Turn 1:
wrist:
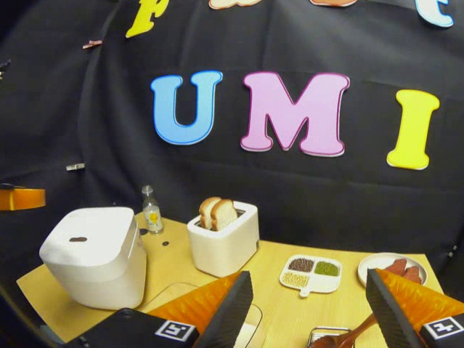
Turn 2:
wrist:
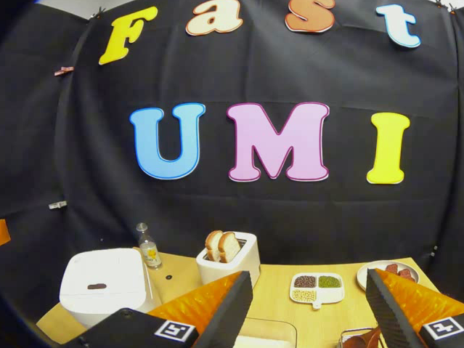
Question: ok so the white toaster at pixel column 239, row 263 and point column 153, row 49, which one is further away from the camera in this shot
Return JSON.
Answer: {"value": "point column 153, row 49"}

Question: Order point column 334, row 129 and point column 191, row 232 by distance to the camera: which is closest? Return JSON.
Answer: {"value": "point column 334, row 129"}

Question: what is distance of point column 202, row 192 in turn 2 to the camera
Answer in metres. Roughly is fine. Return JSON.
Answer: {"value_m": 0.87}

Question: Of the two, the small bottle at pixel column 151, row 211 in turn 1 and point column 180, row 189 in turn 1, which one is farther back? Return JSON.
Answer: {"value": "point column 180, row 189 in turn 1"}

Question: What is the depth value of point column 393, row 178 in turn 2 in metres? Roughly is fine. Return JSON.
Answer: {"value_m": 0.72}

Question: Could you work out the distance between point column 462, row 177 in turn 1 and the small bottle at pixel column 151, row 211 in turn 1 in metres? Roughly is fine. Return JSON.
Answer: {"value_m": 1.15}

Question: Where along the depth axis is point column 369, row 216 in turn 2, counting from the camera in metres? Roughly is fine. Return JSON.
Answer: {"value_m": 0.76}

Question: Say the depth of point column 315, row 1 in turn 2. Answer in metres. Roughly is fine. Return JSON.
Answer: {"value_m": 0.67}

